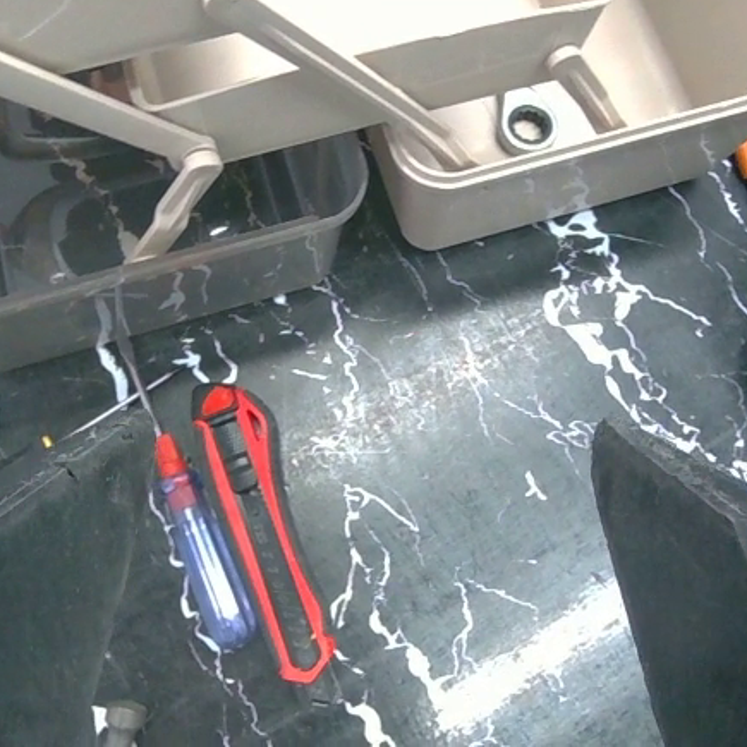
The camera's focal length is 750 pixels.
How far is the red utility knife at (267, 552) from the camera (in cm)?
34.3
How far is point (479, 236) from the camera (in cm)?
39.1
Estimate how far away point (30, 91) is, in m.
0.20
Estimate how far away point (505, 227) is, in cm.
39.2
